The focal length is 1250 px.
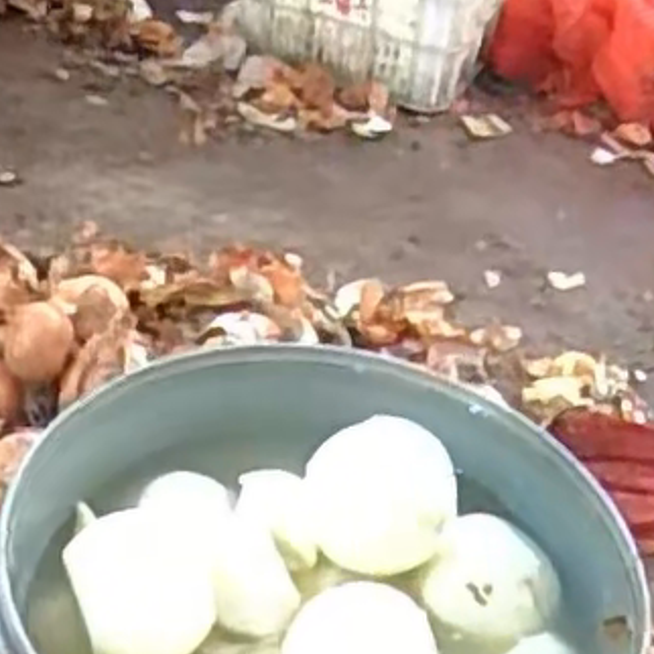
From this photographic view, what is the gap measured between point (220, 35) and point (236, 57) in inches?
1.70

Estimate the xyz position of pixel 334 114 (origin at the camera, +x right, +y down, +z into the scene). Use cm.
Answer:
(0.9, -28.6, 167.1)

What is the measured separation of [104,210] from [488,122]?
0.551m

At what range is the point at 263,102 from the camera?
1633 mm

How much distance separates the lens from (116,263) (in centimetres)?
122.4

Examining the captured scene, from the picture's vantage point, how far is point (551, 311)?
1.382 m

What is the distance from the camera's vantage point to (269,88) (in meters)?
1.671

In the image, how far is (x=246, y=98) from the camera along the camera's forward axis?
5.401ft

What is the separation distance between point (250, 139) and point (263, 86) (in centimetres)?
10.8

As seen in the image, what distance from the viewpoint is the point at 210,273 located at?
1209 mm

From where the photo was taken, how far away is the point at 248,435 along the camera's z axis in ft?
2.378

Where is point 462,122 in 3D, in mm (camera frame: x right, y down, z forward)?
(180, -272, 1659)

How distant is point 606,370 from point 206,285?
16.06 inches

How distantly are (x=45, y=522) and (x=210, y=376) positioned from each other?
0.389 ft

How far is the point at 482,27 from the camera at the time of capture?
172.3cm

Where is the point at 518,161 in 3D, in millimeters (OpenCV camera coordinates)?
(253, -219, 1644)

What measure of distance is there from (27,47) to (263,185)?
0.470m

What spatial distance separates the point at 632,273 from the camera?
1.431 metres
